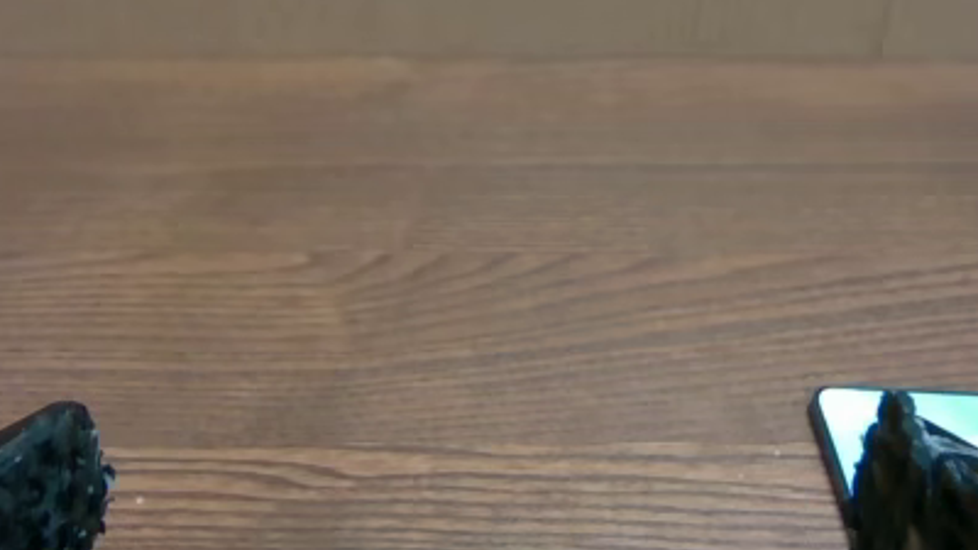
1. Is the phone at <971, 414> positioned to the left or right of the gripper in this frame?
right
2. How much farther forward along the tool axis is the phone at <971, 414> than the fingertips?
about 15.9 cm
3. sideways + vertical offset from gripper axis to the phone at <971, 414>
18.2 cm to the right; 14.4 cm down
